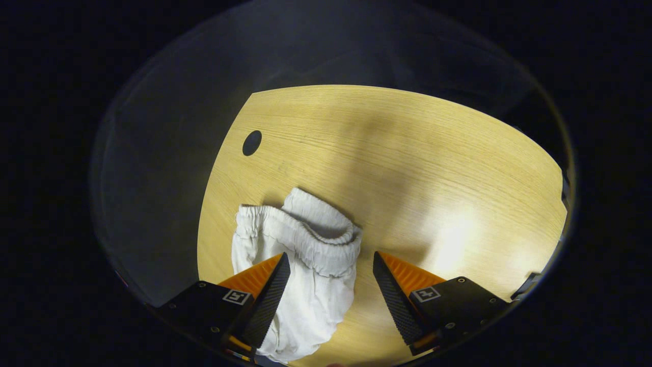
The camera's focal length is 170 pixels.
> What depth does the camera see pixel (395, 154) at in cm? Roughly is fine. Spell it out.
Eighteen centimetres.
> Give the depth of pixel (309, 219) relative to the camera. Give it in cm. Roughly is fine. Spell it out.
Nineteen centimetres.
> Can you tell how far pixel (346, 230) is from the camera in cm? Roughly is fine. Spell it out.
Seventeen centimetres.
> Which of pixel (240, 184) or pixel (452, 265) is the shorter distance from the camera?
Pixel (452, 265).
